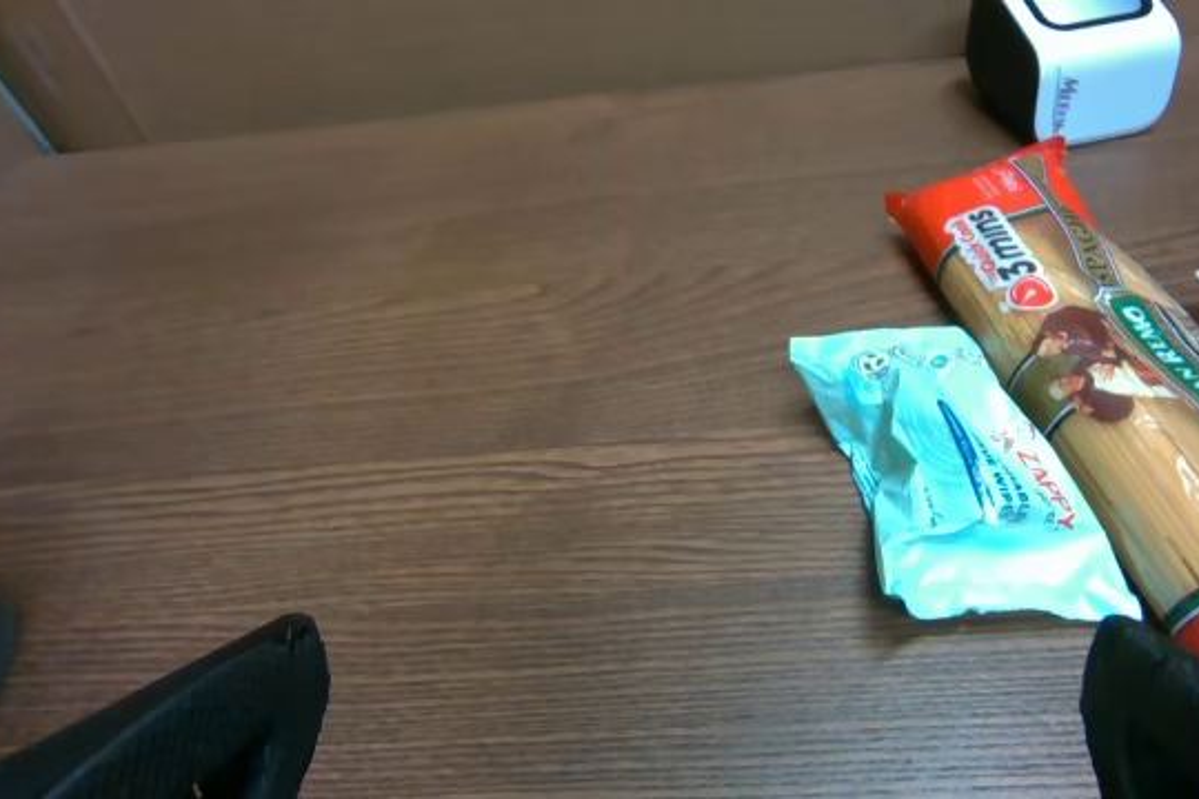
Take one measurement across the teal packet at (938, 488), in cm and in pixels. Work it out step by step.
True span: about 6.7 cm
Endpoints: (872, 515), (1050, 445)
Apparent span = sqrt((1050 - 872)^2 + (515 - 445)^2) = 191 px
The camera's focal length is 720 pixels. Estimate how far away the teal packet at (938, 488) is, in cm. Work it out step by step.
Depth = focal length * true span / apparent span = 720 * 6.7 / 191 = 25.3 cm
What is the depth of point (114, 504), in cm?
31.4
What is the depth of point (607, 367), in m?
0.346
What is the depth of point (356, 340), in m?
0.382
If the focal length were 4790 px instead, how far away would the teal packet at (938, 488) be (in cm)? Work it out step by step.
Depth = focal length * true span / apparent span = 4790 * 6.7 / 191 = 168.0 cm
